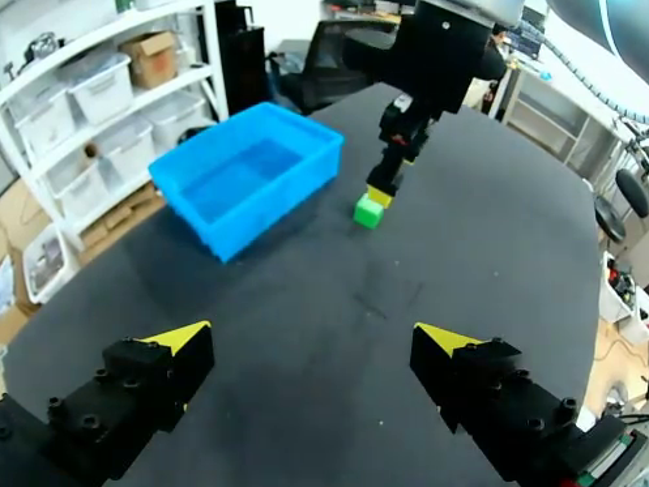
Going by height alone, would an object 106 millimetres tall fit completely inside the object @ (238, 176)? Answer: No.
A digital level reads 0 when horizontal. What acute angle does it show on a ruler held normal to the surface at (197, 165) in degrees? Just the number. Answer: 5
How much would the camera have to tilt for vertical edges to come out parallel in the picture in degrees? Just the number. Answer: 55
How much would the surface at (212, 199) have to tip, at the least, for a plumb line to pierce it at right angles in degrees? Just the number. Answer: 3
